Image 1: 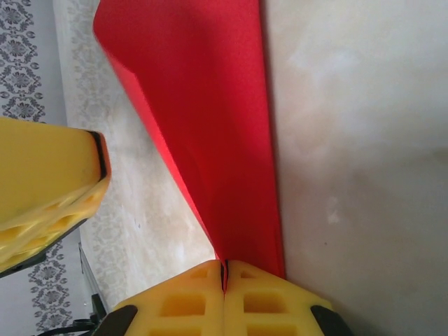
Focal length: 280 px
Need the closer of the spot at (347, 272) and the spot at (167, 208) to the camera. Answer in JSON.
{"result": "spot at (347, 272)"}
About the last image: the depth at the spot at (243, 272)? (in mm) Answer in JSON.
{"result_mm": 81}
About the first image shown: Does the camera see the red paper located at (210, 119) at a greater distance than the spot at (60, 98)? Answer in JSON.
{"result": false}
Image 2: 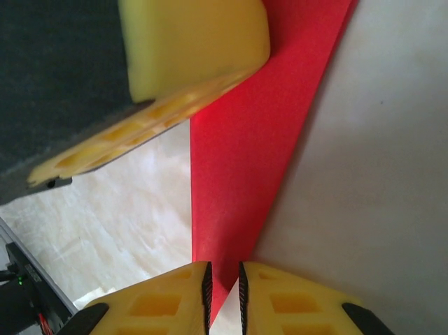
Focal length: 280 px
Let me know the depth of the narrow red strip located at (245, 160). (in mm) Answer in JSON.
{"result_mm": 83}
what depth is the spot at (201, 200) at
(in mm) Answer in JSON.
{"result_mm": 100}
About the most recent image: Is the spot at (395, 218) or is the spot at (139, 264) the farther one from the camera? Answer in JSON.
{"result": "spot at (139, 264)"}
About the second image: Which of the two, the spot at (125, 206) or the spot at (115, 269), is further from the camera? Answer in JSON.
{"result": "spot at (115, 269)"}
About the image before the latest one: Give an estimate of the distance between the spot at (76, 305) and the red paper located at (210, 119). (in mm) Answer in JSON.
{"result_mm": 738}
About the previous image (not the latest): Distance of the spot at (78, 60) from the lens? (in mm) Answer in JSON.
{"result_mm": 347}
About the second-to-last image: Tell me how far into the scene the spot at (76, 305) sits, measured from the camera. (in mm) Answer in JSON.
{"result_mm": 647}
